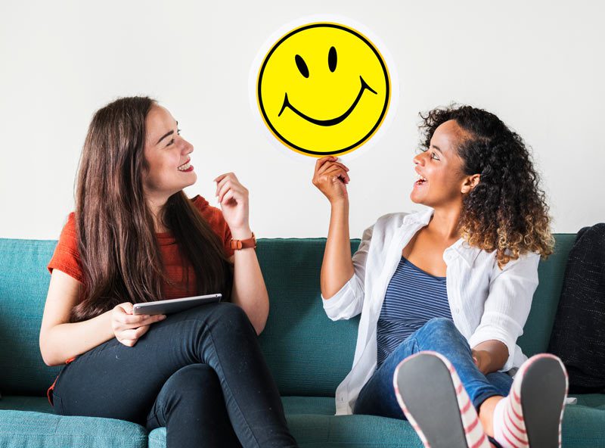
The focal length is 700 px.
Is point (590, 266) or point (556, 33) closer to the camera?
point (590, 266)

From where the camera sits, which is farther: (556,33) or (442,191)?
(556,33)

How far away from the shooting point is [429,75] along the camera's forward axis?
266 cm

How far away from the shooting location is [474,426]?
1292 millimetres

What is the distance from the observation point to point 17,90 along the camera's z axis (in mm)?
2785

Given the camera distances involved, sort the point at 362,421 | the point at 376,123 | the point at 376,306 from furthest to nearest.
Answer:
the point at 376,123, the point at 376,306, the point at 362,421

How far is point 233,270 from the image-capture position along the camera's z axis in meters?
2.04

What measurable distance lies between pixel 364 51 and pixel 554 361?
5.11 ft

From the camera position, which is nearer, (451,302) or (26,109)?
(451,302)

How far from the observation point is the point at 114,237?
1883mm

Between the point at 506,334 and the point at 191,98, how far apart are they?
1.52 metres

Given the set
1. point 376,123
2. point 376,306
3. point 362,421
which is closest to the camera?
point 362,421

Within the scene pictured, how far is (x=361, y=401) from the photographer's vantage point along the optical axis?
74.1 inches

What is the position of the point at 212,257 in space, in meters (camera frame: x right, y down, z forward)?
(-0.25, 0.09, 1.97)

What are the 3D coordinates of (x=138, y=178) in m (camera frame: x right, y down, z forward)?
(-0.45, -0.12, 1.92)

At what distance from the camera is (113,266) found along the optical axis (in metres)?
1.85

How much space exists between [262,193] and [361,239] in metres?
0.66

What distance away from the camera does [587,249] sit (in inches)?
84.4

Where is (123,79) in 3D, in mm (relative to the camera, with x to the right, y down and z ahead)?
(-694, -559, 2730)

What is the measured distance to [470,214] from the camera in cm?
203

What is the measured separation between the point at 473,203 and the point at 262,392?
87 centimetres

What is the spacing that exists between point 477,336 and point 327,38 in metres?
1.28

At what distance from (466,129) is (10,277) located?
4.78 feet
